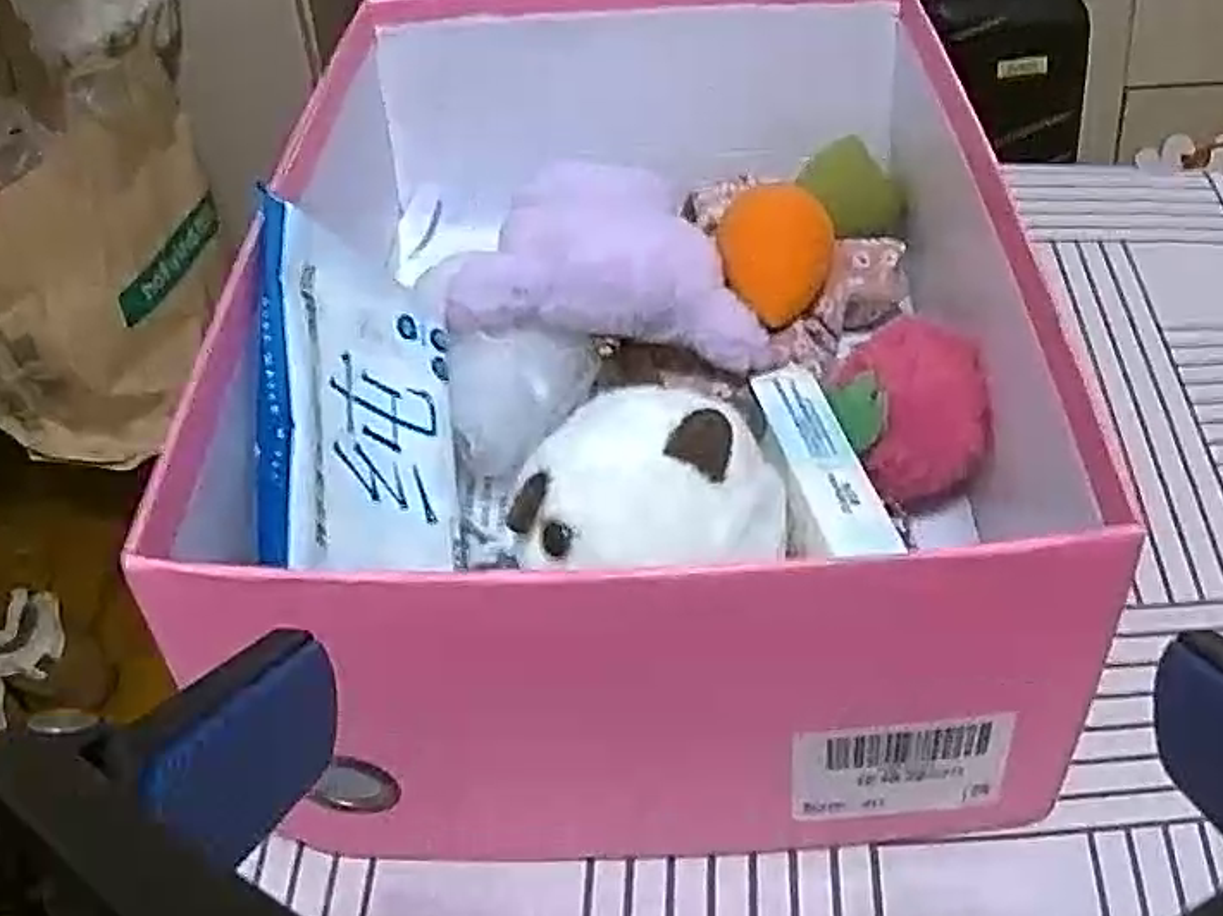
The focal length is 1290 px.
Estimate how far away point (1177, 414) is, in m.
0.429
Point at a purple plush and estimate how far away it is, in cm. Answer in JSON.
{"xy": [596, 255], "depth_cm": 39.9}
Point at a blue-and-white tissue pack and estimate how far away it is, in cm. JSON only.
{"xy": [348, 372], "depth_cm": 33.3}
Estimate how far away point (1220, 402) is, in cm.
43.3
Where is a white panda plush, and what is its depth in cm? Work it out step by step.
Pixel: (645, 481)
Opposite edges: (521, 481), (777, 473)
Size in the image = sqrt((777 - 521)^2 + (481 - 473)^2) = 256 px
Actual size ≈ 6.6 cm
Distance = focal length * actual size / size in the image = 1290 * 6.6 / 256 = 33.3 cm
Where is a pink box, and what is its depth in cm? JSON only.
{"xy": [645, 713], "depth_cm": 25.6}
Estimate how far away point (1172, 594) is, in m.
0.364
